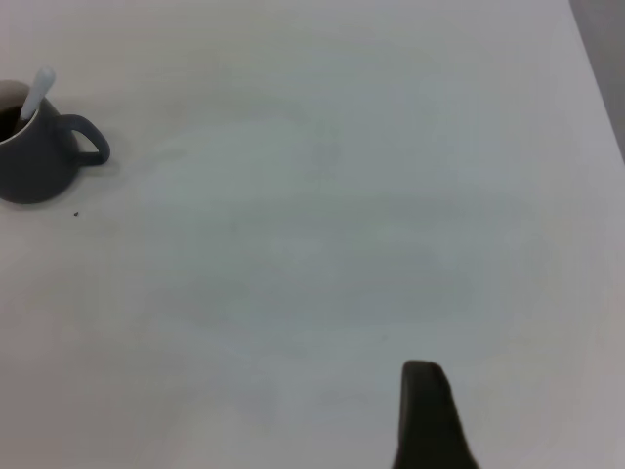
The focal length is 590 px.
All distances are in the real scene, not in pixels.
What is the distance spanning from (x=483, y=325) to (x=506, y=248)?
0.266 feet

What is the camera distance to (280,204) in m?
0.57

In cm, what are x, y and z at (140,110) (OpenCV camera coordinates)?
(-17.7, -13.7, 63.3)

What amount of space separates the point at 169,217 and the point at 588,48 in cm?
54.6

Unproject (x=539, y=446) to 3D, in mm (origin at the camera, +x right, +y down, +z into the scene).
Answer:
(177, 158, 457)

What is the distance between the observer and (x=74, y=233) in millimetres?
558

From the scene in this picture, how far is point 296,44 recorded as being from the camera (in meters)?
0.68

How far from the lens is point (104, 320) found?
1.683ft

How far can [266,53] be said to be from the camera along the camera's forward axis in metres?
0.67

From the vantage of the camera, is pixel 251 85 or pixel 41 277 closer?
pixel 41 277

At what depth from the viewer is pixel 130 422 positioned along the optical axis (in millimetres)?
469

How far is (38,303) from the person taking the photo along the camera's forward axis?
1.713 ft

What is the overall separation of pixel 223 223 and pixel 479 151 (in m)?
0.26

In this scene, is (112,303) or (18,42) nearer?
(112,303)

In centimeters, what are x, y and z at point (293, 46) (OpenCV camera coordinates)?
(-1.6, -21.9, 67.7)

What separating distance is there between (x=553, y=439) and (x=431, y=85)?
0.37 m

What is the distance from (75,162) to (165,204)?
9.9 centimetres

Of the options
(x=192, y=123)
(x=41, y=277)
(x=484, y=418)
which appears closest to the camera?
(x=484, y=418)

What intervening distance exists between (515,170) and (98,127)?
1.397 feet

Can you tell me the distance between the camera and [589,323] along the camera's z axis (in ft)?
1.66

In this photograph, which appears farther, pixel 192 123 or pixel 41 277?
pixel 192 123

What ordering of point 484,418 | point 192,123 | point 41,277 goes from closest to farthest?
point 484,418 < point 41,277 < point 192,123

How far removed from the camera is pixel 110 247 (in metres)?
0.55
